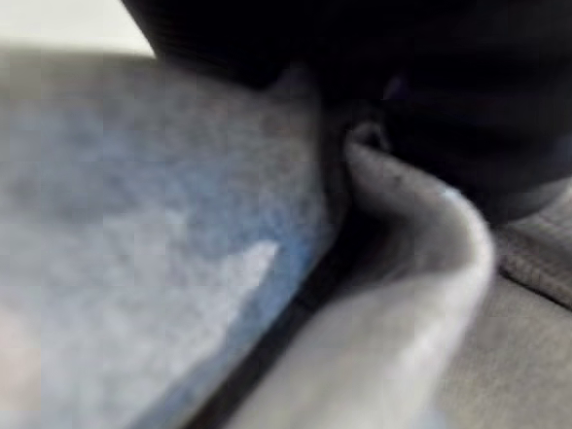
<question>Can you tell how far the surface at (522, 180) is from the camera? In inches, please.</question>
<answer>The depth is 3 inches.</answer>
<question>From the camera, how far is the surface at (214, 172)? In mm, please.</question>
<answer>It's 68 millimetres away.</answer>
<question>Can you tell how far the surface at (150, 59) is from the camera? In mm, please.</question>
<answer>69 millimetres from the camera.</answer>
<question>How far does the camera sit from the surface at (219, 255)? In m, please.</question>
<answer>Looks like 0.06 metres.</answer>
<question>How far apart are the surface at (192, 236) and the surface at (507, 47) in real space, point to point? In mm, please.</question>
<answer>It's about 63 millimetres.</answer>
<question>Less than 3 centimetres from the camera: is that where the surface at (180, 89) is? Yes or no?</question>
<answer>no</answer>
